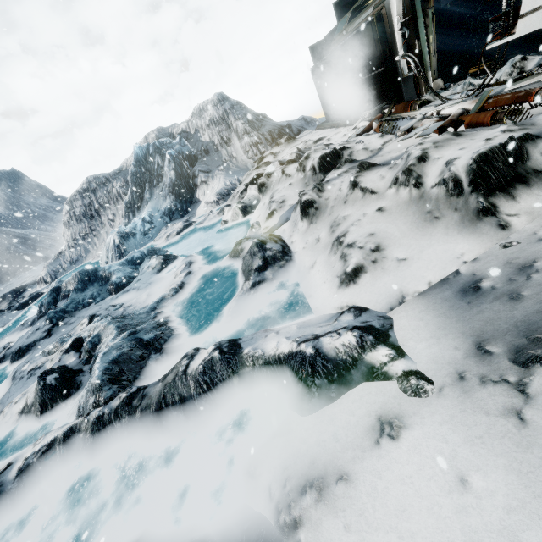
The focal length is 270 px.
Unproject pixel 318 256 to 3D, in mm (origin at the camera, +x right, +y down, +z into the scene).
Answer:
(932, -294, 5375)

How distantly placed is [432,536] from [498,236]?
10.4ft

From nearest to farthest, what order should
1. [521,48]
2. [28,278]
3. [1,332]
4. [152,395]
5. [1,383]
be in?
[152,395], [1,383], [521,48], [1,332], [28,278]

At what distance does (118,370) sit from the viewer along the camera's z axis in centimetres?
491

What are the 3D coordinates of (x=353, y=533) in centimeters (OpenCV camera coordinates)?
(61, 194, 200)

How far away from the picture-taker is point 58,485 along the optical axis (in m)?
3.95

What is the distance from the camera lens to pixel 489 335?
2.39 meters

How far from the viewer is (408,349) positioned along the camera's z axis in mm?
2881

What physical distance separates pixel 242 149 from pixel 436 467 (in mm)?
19165

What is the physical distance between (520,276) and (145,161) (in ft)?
72.3

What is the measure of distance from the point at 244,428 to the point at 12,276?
42.9 meters

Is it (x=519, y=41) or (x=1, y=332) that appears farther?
(x=1, y=332)

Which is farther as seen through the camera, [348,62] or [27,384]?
[348,62]

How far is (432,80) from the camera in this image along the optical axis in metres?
7.86

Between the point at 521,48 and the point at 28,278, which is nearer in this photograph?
the point at 521,48

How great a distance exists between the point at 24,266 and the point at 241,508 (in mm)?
44285

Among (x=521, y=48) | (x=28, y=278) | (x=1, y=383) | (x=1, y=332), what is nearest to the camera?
(x=1, y=383)

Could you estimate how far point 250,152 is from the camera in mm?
17922

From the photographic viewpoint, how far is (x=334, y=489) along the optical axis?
7.45 ft

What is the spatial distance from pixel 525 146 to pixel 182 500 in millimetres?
6077

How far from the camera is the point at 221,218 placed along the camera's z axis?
12641mm

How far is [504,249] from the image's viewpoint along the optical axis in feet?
10.3

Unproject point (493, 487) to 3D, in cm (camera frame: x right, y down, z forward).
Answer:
(143, 139, 174)
